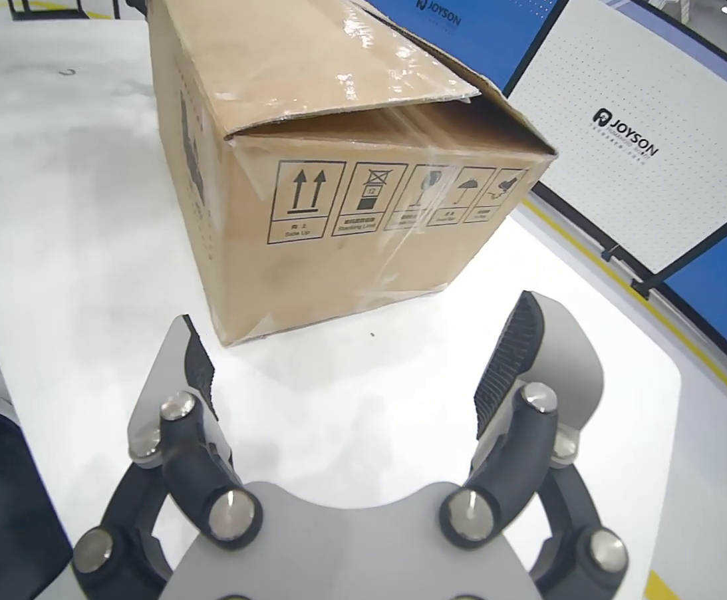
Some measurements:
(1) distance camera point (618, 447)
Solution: Close to 31.6 cm.
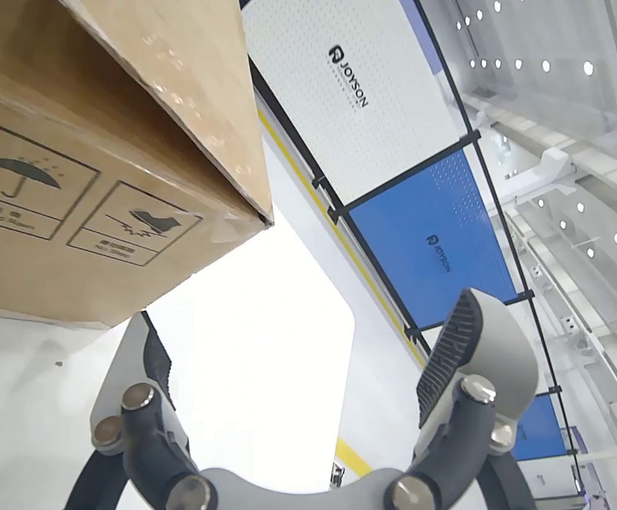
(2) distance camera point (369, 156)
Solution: Close to 237.8 cm.
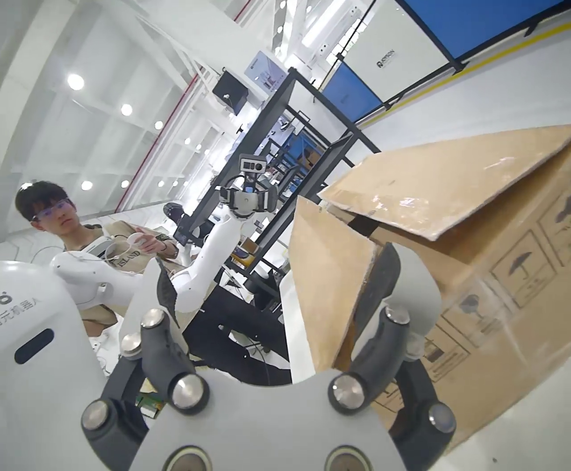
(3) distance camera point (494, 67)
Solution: Close to 154.2 cm.
